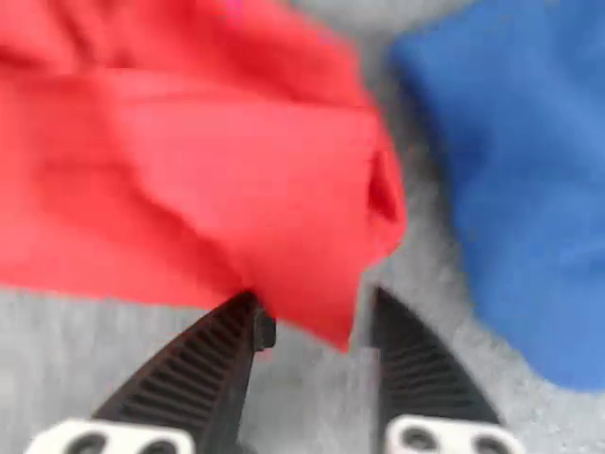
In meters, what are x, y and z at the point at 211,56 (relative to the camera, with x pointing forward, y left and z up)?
(0.152, 0.036, 0.061)

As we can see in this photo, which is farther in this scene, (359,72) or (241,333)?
(359,72)

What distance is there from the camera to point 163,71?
5.82 inches

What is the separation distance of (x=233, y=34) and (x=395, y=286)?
12.4cm

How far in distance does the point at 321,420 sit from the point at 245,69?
166 mm

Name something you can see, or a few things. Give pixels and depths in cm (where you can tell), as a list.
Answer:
- blue shirt [510,170]: 15.5 cm
- red shirt [189,170]

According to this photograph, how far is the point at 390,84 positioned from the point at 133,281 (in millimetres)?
128

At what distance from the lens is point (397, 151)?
179 millimetres

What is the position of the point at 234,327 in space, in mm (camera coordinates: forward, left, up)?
(111, 20, -26)

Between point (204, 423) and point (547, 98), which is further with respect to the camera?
point (547, 98)

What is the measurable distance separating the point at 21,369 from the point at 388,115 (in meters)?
0.20

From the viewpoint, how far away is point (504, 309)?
0.17 metres

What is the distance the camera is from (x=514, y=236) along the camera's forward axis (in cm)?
16.3

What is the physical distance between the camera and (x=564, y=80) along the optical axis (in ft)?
0.51

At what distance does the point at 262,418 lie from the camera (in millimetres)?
209

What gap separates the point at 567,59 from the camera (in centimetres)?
15.7

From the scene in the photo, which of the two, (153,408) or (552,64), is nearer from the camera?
(153,408)

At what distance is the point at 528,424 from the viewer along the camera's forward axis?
0.22 m
